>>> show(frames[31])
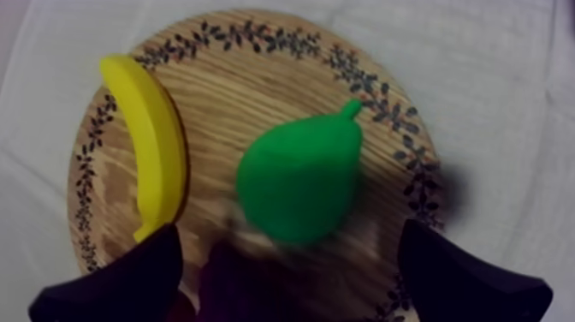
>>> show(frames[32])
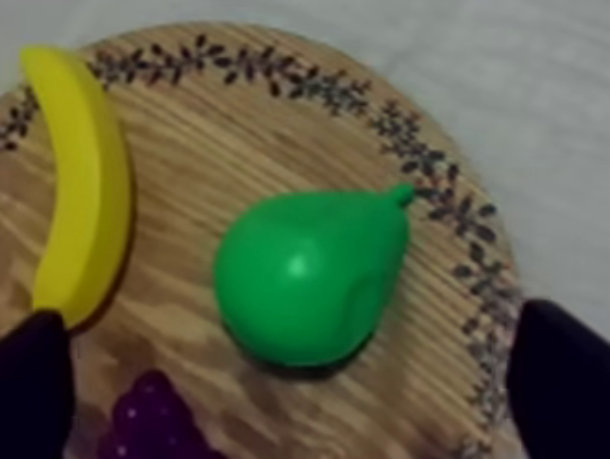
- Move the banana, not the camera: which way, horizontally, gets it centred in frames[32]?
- Right
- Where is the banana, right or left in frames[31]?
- Left
